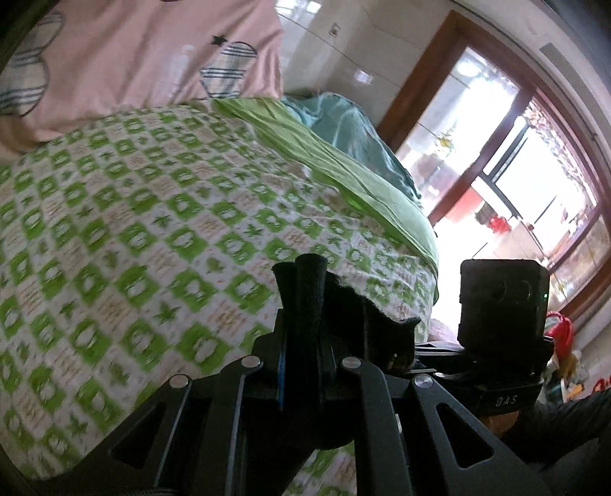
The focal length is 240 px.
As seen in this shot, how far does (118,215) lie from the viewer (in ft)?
0.761

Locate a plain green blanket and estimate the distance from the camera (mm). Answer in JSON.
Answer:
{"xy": [344, 168], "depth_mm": 558}

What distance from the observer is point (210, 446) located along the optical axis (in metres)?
0.043

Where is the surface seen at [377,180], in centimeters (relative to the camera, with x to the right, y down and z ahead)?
(21.4, -21.3, 60.8)

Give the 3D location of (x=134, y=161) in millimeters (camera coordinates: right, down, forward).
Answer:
(-270, -155, 292)

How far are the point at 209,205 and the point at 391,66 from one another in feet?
5.819

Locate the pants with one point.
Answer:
(354, 318)

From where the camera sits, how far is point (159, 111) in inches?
14.35

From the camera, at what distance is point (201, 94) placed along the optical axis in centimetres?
46.0

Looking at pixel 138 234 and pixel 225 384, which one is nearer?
pixel 225 384

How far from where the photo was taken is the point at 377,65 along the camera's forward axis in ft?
3.976

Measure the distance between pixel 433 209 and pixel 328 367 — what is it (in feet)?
7.611

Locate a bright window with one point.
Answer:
(535,191)

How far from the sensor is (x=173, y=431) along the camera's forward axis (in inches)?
1.76

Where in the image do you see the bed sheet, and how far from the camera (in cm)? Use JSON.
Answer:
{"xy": [153, 229], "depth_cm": 24.6}

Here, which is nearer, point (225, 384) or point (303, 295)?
point (225, 384)

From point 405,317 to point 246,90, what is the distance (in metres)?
0.719

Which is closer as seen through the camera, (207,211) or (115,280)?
(115,280)

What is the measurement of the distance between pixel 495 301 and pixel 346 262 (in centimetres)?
22.7

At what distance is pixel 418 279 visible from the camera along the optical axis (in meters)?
0.391

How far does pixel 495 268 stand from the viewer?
14.0cm
